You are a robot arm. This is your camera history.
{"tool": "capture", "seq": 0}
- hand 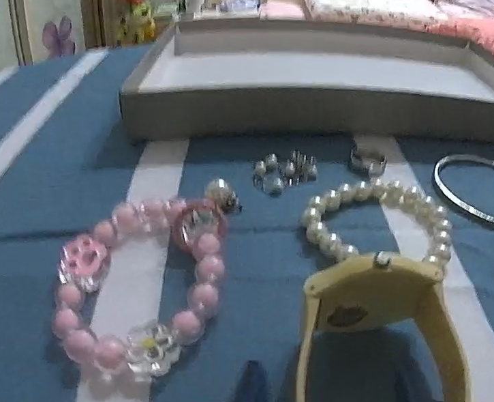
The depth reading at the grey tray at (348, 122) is 26 cm.
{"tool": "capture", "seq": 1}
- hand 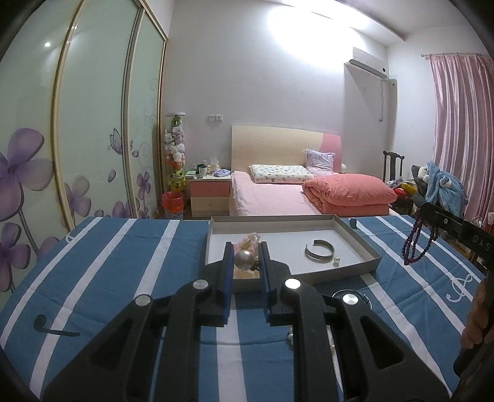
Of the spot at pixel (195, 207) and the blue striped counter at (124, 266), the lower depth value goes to the blue striped counter at (124, 266).
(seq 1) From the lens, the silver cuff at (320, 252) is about 37 cm away.
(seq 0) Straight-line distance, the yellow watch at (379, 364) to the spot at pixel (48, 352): 13 cm.
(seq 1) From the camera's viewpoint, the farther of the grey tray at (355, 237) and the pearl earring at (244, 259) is the grey tray.
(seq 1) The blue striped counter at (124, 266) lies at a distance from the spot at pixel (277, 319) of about 34 cm.
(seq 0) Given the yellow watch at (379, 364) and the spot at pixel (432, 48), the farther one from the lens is the spot at pixel (432, 48).
